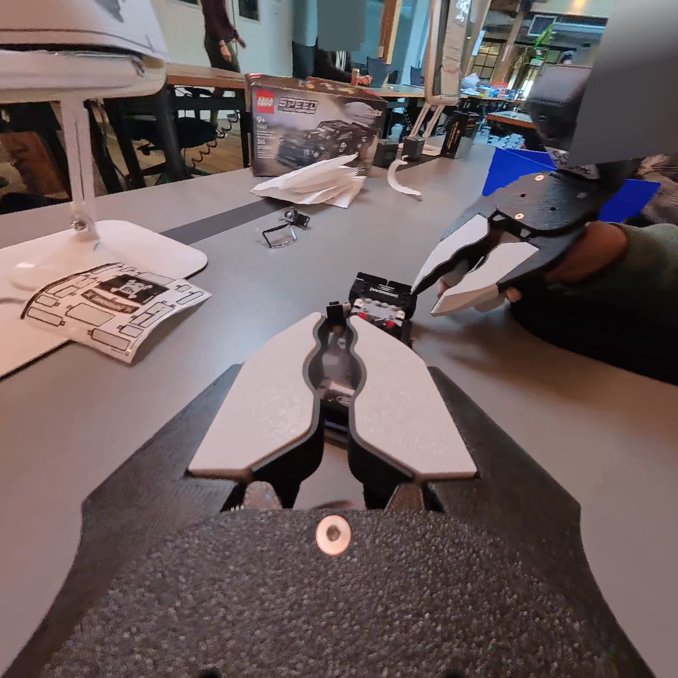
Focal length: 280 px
<question>What's the straight distance from the surface at [477, 469] over to the surface at [67, 358]? Use a full sentence.</question>
<answer>Measured point to point, the surface at [477, 469] and the surface at [67, 358] are 0.275 m apart.</answer>
<question>Kindly provide the distance between the surface at [260, 72] and the surface at [406, 12]. Use a full sentence.</question>
<answer>Taking depth into account, the surface at [260, 72] and the surface at [406, 12] are 2.731 m apart.</answer>
<question>Quick sanity check: the surface at [400, 441] more than 0.04 m out from the camera?</question>
<answer>Yes</answer>
<question>Is the surface at [477, 469] in front of the surface at [67, 358], as seen from the camera?</question>
<answer>Yes</answer>
<question>How far is the surface at [408, 263] located from the surface at [400, 441]? Use a full sentence.</question>
<answer>The estimated distance from the surface at [400, 441] to the surface at [408, 263] is 0.352 m.</answer>
<question>The surface at [260, 72] and the surface at [106, 430]: which is further from the camera? Use a full sentence.</question>
<answer>Measured from the camera, the farther of the surface at [260, 72] and the surface at [106, 430] is the surface at [260, 72].</answer>
